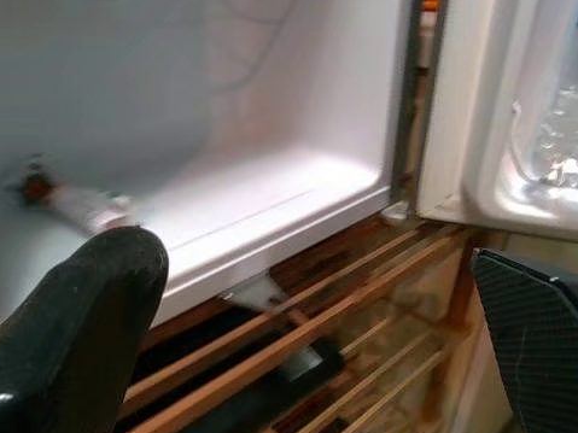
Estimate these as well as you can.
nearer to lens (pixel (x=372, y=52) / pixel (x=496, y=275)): Pixel (x=496, y=275).
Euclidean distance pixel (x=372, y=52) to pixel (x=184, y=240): 239 millimeters.
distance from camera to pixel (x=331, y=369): 535 millimeters.
